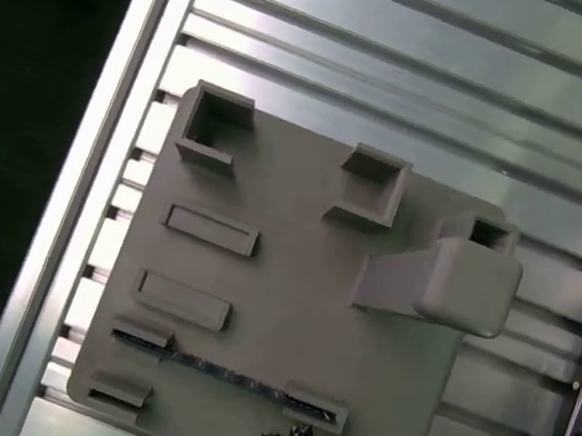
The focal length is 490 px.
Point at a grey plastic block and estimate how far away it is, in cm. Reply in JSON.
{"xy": [300, 355], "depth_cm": 30.0}
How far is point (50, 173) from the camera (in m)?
1.117
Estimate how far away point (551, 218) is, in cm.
31.4
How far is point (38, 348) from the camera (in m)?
0.303
